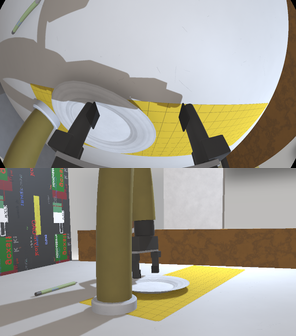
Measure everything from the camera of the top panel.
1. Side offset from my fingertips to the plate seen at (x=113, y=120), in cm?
Left 3.9 cm.
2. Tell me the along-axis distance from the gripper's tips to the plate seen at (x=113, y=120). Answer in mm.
Approximately 15 mm.
